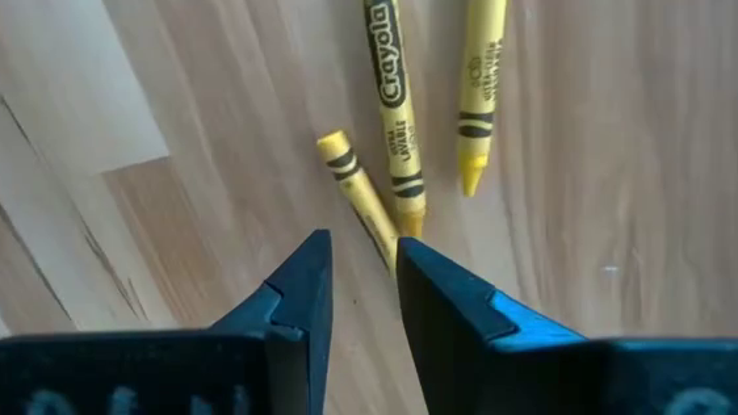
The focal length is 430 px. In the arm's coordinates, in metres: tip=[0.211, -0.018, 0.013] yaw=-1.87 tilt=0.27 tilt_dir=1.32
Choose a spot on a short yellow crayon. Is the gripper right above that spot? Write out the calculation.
Short yellow crayon: at (352, 185)
Where the gripper would land: (389, 211)
Offset right in the picture ≈ -0.011 m
Offset up in the picture ≈ 0.008 m
Picture right, in the arm's axes = (cos(yaw), sin(yaw)) = (cos(-1.87), sin(-1.87)) = (-0.295, -0.956)
Picture up, in the arm's axes = (-sin(yaw), cos(yaw)) = (0.956, -0.295)
Move = offset right × picture right + offset up × picture up = -0.011 × (-0.295, -0.956) + 0.008 × (0.956, -0.295) = (0.011, 0.008) m
Target = tip + move = (0.211, -0.018) + (0.011, 0.008) = (0.222, -0.010) m
Distance to move = √(0.011² + 0.008²) = 0.014 m
Lined up (within 0.02 m)? 0.014 < 0.02, so yes
